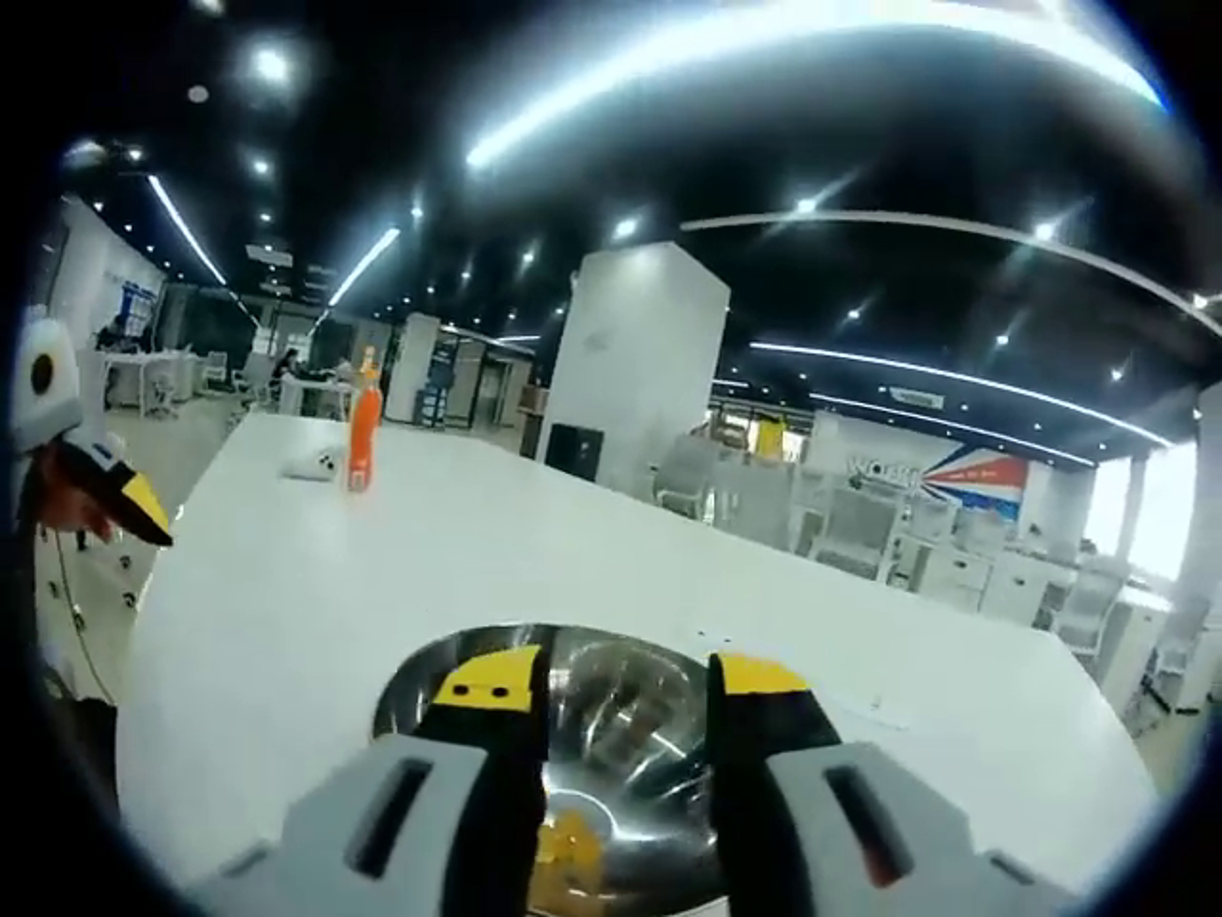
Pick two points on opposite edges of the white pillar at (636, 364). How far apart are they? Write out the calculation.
Actual size ≈ 146.0 cm
Edge pixels: (561, 347), (711, 382)
Size in pixels = √((711 − 561)² + (382 − 347)²) = 154 px
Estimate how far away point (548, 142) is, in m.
2.228
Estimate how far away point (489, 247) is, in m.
3.998
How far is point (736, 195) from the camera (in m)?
2.492
